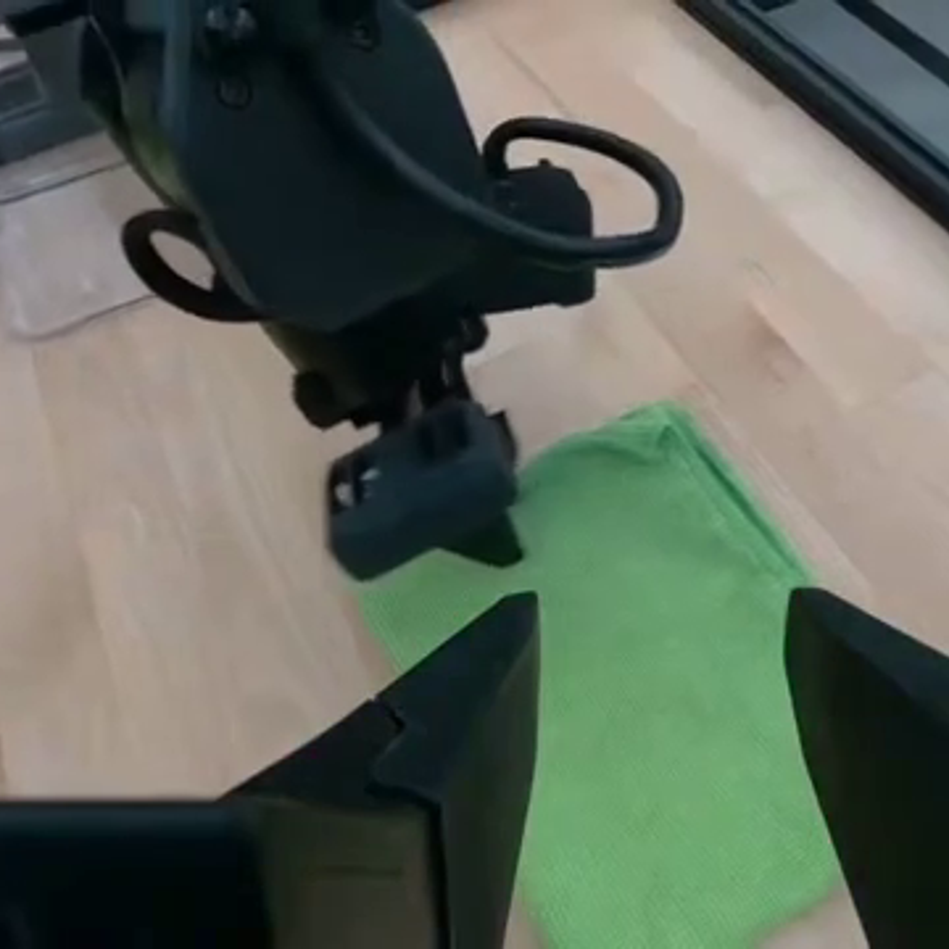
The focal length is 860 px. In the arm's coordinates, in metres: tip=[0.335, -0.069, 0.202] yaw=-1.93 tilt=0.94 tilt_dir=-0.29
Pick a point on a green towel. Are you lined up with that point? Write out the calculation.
Green towel: pixel (676, 852)
Where the gripper would land if lowered vertically: (676, 882)
Gap right in the image: about 0.001 m
Gap up in the image: about 0.009 m
Image right, in the arm's axes = (cos(yaw), sin(yaw)) = (cos(-1.93), sin(-1.93)) = (-0.352, -0.936)
Image up, in the arm's axes = (-sin(yaw), cos(yaw)) = (0.936, -0.352)
Move = gap right * image right + gap up * image up = 0.001 * (-0.352, -0.936) + 0.009 * (0.936, -0.352) = (0.008, -0.004) m
Target = tip + move = (0.335, -0.069) + (0.008, -0.004) = (0.343, -0.073) m
Distance to move = sqrt(0.008^2 + (-0.004)^2) = 0.009 m
Lined up (within 0.02 m)? 0.009 < 0.02, so yes
